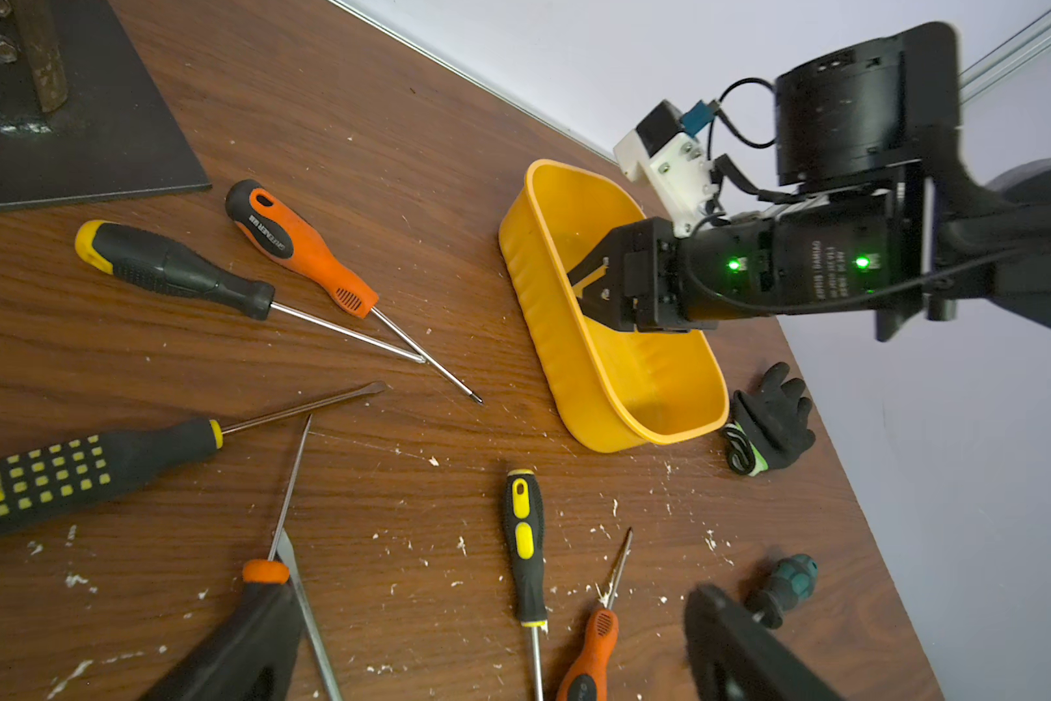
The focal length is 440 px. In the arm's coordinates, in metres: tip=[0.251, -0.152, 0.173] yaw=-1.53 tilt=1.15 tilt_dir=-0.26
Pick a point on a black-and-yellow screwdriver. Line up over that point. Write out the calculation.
Black-and-yellow screwdriver: at (105, 458)
Where the gripper would land: (300, 628)
Error right in the picture ≈ -0.094 m
Error up in the picture ≈ 0.052 m
Picture right, in the arm's axes = (cos(yaw), sin(yaw)) = (cos(-1.53), sin(-1.53)) = (0.041, -0.999)
Picture up, in the arm's axes = (-sin(yaw), cos(yaw)) = (0.999, 0.041)
Move = error right × picture right + error up × picture up = -0.094 × (0.041, -0.999) + 0.052 × (0.999, 0.041) = (0.048, 0.096) m
New position = tip + move = (0.251, -0.152) + (0.048, 0.096) = (0.299, -0.056) m
Length of the move = √(0.048² + 0.096²) = 0.107 m
Lined up before moving (within 0.02 m)? 0.107 ≥ 0.02, so no
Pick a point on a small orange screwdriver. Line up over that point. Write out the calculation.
Small orange screwdriver: at (591, 666)
Where the gripper would land: (300, 628)
Error right in the picture ≈ 0.164 m
Error up in the picture ≈ -0.016 m
Picture right, in the arm's axes = (cos(yaw), sin(yaw)) = (cos(-1.53), sin(-1.53)) = (0.041, -0.999)
Picture up, in the arm's axes = (-sin(yaw), cos(yaw)) = (0.999, 0.041)
Move = error right × picture right + error up × picture up = 0.164 × (0.041, -0.999) + (-0.016) × (0.999, 0.041) = (-0.009, -0.164) m
New position = tip + move = (0.251, -0.152) + (-0.009, -0.164) = (0.242, -0.316) m
Length of the move = √((-0.009)² + (-0.164)²) = 0.164 m
Lined up before moving (within 0.02 m)? 0.164 ≥ 0.02, so no
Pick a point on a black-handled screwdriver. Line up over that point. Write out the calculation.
Black-handled screwdriver: at (136, 254)
Where the gripper would land: (300, 628)
Error right in the picture ≈ -0.116 m
Error up in the picture ≈ 0.143 m
Picture right, in the arm's axes = (cos(yaw), sin(yaw)) = (cos(-1.53), sin(-1.53)) = (0.041, -0.999)
Picture up, in the arm's axes = (-sin(yaw), cos(yaw)) = (0.999, 0.041)
Move = error right × picture right + error up × picture up = -0.116 × (0.041, -0.999) + 0.143 × (0.999, 0.041) = (0.138, 0.122) m
New position = tip + move = (0.251, -0.152) + (0.138, 0.122) = (0.389, -0.030) m
Length of the move = √(0.138² + 0.122²) = 0.184 m
Lined up before moving (within 0.02 m)? 0.184 ≥ 0.02, so no
